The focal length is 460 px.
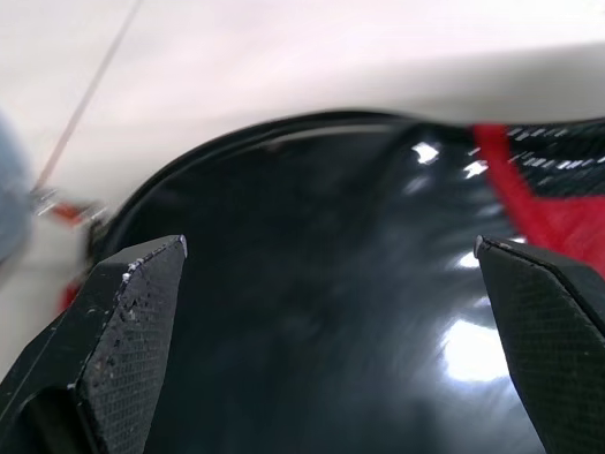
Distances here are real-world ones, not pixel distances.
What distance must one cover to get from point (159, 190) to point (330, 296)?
0.279 feet

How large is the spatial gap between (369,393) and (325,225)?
0.07m

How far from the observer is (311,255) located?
0.538 ft

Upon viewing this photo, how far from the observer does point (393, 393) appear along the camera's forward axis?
13.0 cm

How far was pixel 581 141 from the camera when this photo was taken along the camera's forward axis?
195 mm

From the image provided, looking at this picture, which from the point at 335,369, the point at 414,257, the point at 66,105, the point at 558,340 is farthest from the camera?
the point at 66,105

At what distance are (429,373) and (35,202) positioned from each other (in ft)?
0.59

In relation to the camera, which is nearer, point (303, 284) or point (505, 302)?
point (505, 302)

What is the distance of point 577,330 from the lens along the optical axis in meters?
0.07

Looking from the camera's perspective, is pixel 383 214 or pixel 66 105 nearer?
pixel 383 214

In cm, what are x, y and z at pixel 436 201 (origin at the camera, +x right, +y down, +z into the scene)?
(5.2, -1.0, 17.7)

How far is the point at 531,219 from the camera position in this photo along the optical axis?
17.1cm

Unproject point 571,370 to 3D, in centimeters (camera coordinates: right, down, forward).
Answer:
(4.0, 2.1, 6.9)

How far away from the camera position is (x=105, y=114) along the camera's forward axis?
9.86 inches

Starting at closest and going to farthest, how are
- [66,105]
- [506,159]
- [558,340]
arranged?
[558,340]
[506,159]
[66,105]

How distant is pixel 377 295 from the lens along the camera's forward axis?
0.15 meters

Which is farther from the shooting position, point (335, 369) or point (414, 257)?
point (414, 257)

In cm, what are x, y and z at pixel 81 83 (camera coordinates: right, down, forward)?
(-13.8, -8.9, 27.5)

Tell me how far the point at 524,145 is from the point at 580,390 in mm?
152

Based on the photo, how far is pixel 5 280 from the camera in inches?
6.86

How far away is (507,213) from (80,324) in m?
0.16

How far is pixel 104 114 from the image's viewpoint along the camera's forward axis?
25.1cm

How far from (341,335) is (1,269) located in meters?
0.14
